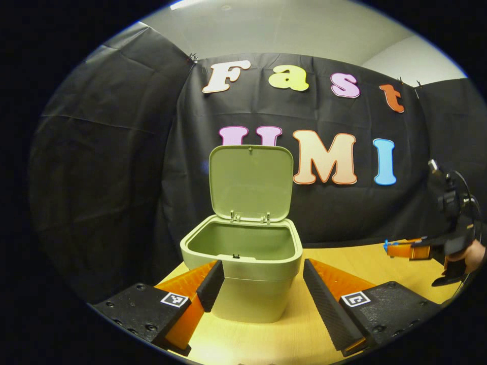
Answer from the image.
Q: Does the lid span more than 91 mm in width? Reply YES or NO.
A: YES
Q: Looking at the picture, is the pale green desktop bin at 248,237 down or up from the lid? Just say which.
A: Down
